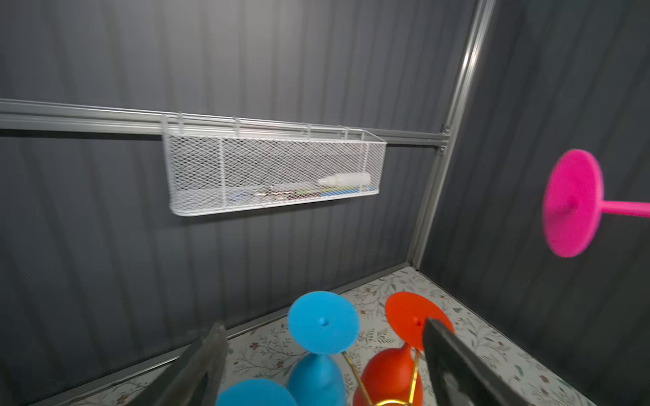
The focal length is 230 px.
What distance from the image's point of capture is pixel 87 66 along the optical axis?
0.308 meters

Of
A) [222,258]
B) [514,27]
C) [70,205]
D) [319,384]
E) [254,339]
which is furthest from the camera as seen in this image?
[514,27]

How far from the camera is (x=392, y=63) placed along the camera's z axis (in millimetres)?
558

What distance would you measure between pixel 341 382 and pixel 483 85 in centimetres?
79.4

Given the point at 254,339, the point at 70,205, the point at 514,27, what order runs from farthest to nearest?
the point at 514,27 > the point at 254,339 > the point at 70,205

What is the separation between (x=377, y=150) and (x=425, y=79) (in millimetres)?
332

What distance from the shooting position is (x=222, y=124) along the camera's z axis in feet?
1.315

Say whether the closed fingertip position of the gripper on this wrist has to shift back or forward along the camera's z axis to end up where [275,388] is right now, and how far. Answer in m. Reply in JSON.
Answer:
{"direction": "forward", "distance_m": 0.085}

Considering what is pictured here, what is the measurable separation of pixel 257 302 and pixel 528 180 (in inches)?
30.75

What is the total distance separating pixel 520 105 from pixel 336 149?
0.540 m

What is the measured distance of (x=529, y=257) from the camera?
61.5cm

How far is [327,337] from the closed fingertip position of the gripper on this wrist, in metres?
0.150

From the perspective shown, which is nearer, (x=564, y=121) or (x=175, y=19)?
(x=175, y=19)

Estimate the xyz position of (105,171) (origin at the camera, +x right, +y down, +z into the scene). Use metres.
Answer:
(-0.344, -0.047, 0.355)

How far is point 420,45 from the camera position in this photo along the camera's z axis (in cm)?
58.3

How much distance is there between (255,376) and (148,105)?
0.514 m

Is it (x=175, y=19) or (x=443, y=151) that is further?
(x=443, y=151)

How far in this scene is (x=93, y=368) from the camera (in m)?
0.451

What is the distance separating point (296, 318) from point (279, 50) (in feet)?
1.380

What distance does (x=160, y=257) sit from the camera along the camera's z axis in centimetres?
44.2

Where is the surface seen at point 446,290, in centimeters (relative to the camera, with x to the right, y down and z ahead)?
(44.7, 29.9, 83.7)

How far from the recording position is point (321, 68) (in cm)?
47.1

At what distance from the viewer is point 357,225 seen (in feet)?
2.321

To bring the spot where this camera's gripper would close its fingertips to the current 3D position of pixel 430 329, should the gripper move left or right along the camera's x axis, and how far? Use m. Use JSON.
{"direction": "right", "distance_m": 0.042}

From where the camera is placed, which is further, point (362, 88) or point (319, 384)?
point (362, 88)

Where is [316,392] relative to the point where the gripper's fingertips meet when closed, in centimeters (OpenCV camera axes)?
(-0.9, 14.4, 15.6)

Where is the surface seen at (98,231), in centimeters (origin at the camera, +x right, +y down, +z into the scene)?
(-37.8, 4.4, 37.7)
